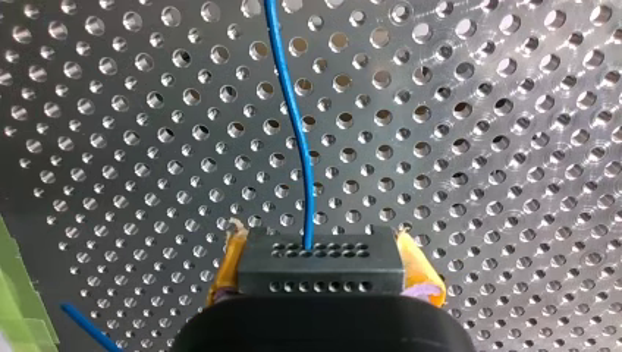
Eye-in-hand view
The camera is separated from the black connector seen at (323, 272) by 0.105 m.
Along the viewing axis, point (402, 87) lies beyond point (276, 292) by 0.117 m.
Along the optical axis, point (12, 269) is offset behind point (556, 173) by 0.063 m.
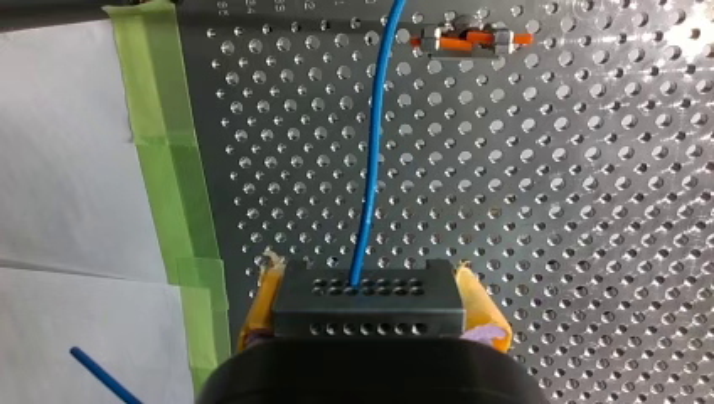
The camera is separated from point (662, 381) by 0.377 m.
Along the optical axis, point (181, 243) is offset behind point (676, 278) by 0.062 m.
